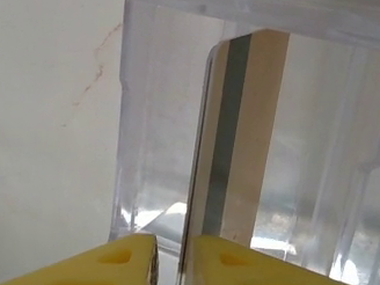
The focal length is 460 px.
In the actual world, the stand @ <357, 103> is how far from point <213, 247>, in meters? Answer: About 0.081 m.
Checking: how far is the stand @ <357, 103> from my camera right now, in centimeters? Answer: 14.3 cm.
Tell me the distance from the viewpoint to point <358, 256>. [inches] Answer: Point <358, 256> sits about 6.3 in away.
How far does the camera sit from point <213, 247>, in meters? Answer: Roughly 0.085 m from the viewpoint.
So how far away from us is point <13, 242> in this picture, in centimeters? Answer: I'd estimate 23.1 cm.
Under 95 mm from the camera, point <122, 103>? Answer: No.
